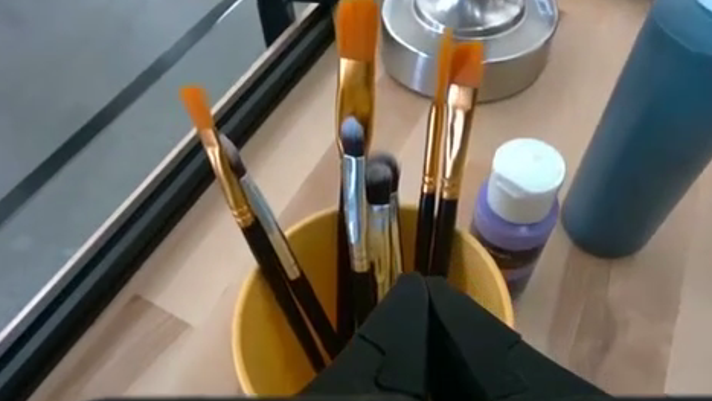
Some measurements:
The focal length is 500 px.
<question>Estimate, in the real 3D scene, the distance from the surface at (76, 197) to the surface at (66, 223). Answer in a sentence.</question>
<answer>The actual distance between the surface at (76, 197) and the surface at (66, 223) is close to 87 mm.</answer>
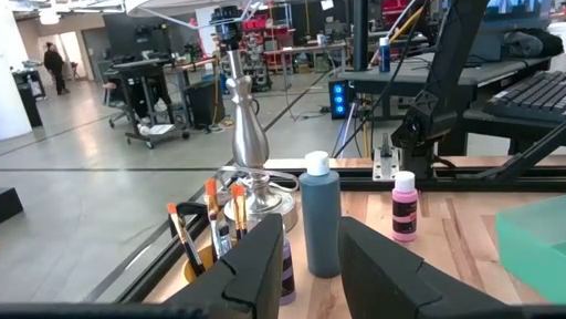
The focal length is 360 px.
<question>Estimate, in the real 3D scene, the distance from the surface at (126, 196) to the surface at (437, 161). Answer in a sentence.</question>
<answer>The actual distance between the surface at (126, 196) and the surface at (437, 161) is close to 2752 mm.</answer>
